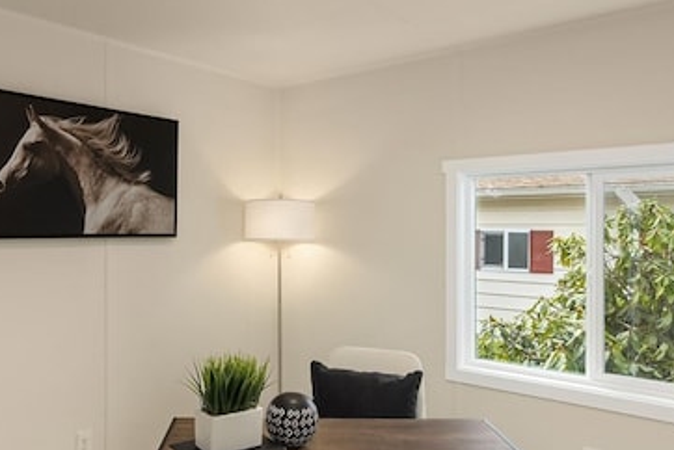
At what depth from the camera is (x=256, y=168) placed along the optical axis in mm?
4084

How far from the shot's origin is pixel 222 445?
1.71 meters

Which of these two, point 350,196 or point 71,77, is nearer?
point 71,77

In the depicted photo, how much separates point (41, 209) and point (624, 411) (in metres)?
2.79

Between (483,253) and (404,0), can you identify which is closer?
(404,0)

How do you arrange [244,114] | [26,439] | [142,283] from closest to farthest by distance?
[26,439] < [142,283] < [244,114]

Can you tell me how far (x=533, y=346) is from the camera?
3.38 metres

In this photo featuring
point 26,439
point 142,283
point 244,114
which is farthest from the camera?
point 244,114

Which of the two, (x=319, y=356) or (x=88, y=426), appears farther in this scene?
(x=319, y=356)

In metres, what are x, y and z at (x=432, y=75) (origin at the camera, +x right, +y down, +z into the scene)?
(0.51, -0.81, 3.59)

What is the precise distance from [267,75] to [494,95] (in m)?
1.38

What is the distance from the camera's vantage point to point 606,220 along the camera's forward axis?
10.4 feet

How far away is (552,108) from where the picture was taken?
321cm

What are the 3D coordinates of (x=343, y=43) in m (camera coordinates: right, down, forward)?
(0.02, -0.93, 3.36)

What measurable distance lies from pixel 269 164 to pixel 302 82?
1.85ft

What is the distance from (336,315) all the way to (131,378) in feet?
4.33

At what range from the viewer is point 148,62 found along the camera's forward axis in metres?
3.38

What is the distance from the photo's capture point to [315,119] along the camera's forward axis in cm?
408

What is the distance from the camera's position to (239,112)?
3972 mm

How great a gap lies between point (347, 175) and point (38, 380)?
211cm

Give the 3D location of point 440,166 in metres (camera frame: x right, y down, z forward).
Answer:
(0.55, -0.31, 3.55)

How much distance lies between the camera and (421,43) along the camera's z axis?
3419 mm

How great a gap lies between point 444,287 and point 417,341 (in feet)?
1.15
